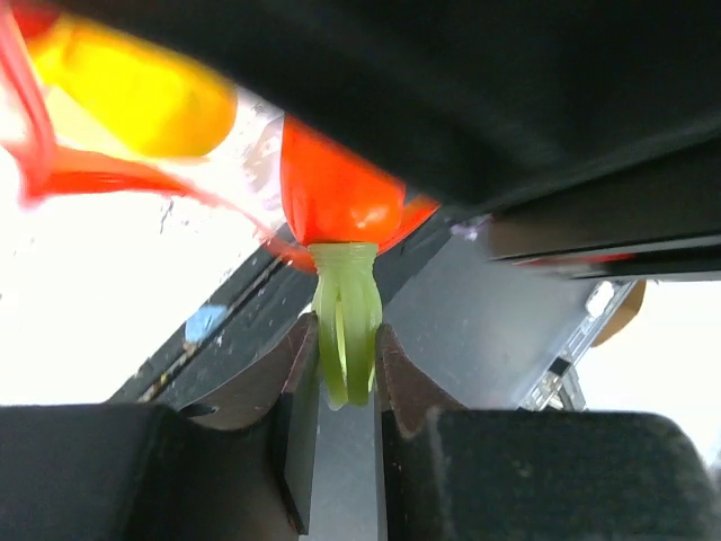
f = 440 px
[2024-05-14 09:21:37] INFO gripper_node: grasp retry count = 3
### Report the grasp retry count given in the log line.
The grasp retry count is 3.

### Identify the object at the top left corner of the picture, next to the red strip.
It is a blurry, rounded, bright yellow object that I can't identify for certain.

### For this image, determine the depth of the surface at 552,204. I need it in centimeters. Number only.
6.5

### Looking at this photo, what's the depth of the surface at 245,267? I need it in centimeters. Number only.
36.1

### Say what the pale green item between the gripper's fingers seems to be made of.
It seems to be made of a soft, slightly translucent plastic or rubber.

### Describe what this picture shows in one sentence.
A close-up from a gripper's camera shows its two dark fingers around a pale green, ribbed item, with glossy red-orange and yellow objects just beyond it.

